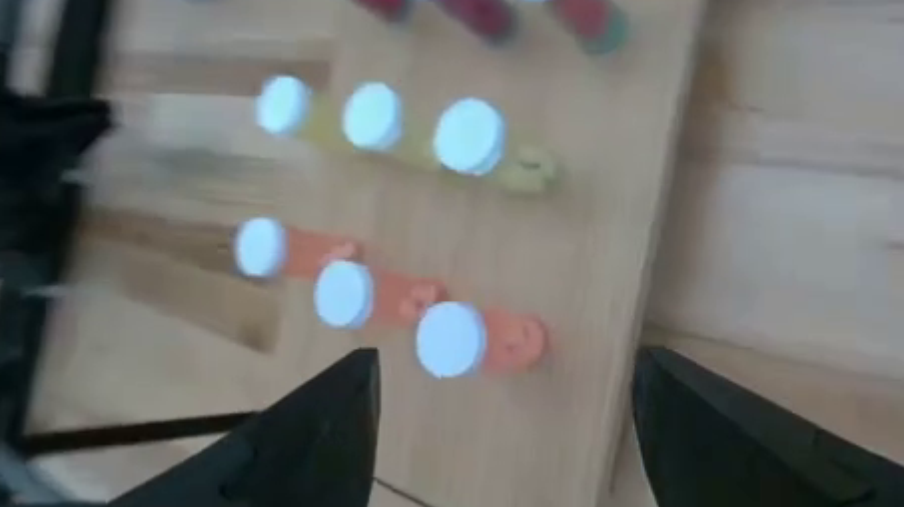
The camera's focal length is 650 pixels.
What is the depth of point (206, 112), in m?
0.50
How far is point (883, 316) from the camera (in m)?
0.25
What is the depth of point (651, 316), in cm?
29.6
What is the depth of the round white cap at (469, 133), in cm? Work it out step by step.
Real size ~ 2.7 cm
Edge pixels: (462, 173), (477, 98)
Size in pixels = sqrt((477 - 462)**2 + (173 - 98)**2) = 76 px
Depth = focal length * real size / size in pixels = 650 * 2.7 / 76 = 23.1 cm
